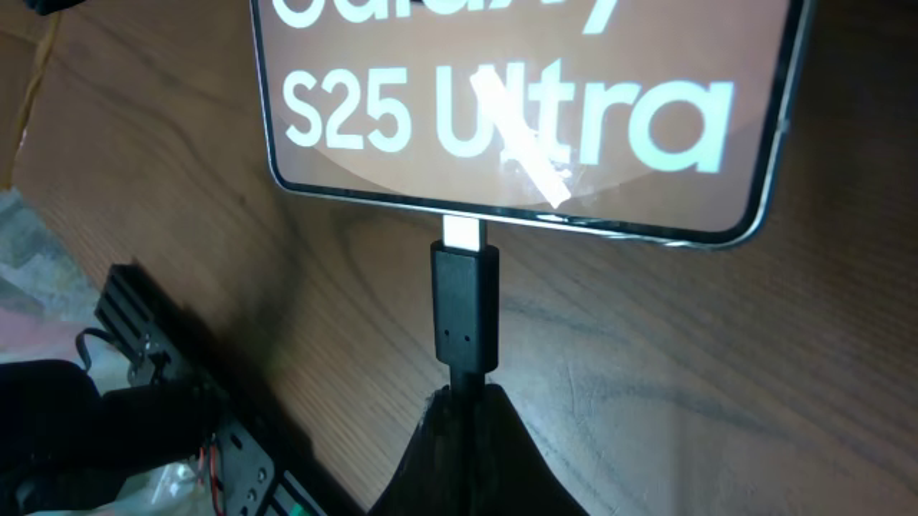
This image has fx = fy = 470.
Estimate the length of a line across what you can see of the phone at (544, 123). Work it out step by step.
Actual size: about 7.6 cm
Endpoints: (266, 123), (788, 123)
Apparent size = 788 - 266 = 522 px
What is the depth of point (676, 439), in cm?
23.4
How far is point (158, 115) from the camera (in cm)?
49.3
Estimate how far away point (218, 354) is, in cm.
41.5
